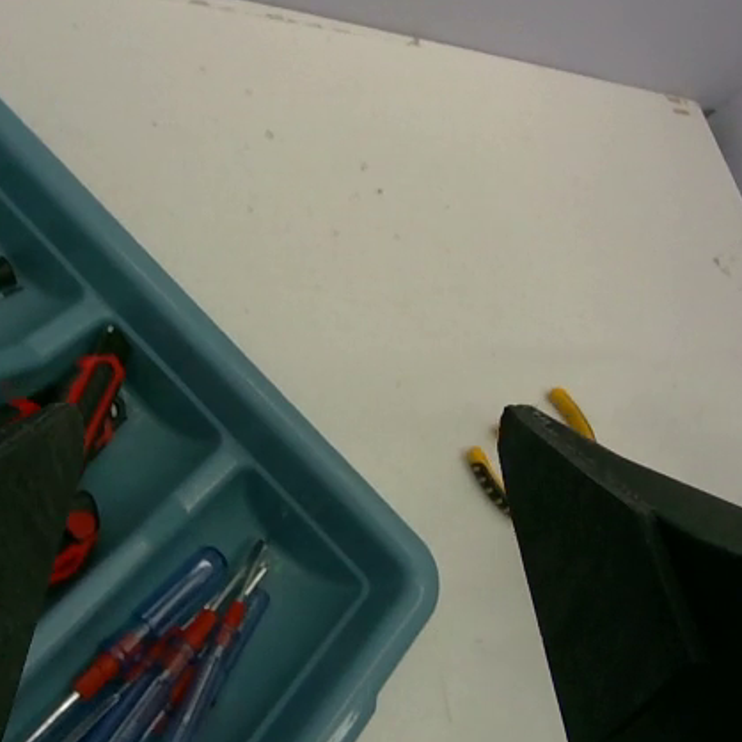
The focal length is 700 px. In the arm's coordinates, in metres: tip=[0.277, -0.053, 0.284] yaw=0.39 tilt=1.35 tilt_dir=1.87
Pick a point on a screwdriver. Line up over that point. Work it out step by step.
Screwdriver: at (194, 579)
Where the gripper would land: (128, 557)
Gap right in the picture ≈ 0.046 m
Gap up in the picture ≈ -0.003 m
Picture right, in the arm's axes = (cos(yaw), sin(yaw)) = (cos(0.39), sin(0.39)) = (0.925, 0.380)
Picture up, in the arm's axes = (-sin(yaw), cos(yaw)) = (-0.380, 0.925)
Move = gap right × picture right + gap up × picture up = 0.046 × (0.925, 0.380) + (-0.003) × (-0.380, 0.925) = (0.044, 0.015) m
Target = tip + move = (0.277, -0.053) + (0.044, 0.015) = (0.321, -0.038) m
Length of the move = √(0.044² + 0.015²) = 0.046 m
Lined up already (within 0.02 m)? 0.046 ≥ 0.02, so no
